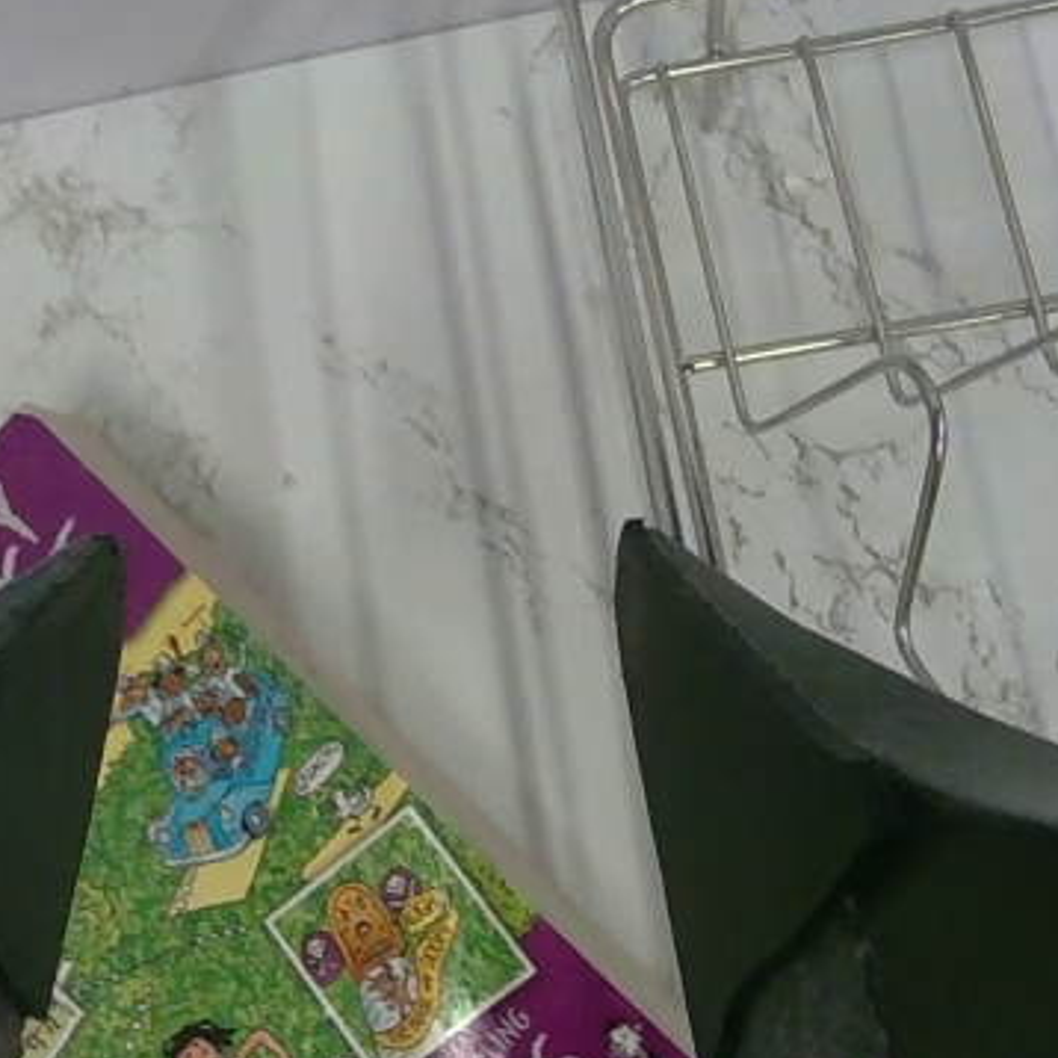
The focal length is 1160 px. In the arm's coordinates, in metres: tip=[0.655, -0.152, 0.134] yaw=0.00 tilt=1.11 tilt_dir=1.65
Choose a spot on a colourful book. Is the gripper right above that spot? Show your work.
Colourful book: at (299, 932)
Spot straight below the gripper: (456, 612)
Gap right in the picture ≈ -0.029 m
Gap up in the picture ≈ -0.062 m
Picture right, in the arm's axes = (cos(yaw), sin(yaw)) = (cos(0.00), sin(0.00)) = (1.000, 0.000)
Picture up, in the arm's axes = (-sin(yaw), cos(yaw)) = (0.000, 1.000)
Move = gap right × picture right + gap up × picture up = -0.029 × (1.000, 0.000) + (-0.062) × (0.000, 1.000) = (-0.029, -0.062) m
Target = tip + move = (0.655, -0.152) + (-0.029, -0.062) = (0.626, -0.214) m
Length of the move = √((-0.029)² + (-0.062)²) = 0.068 m
Lined up (within 0.02 m)? 0.068 ≥ 0.02, so no
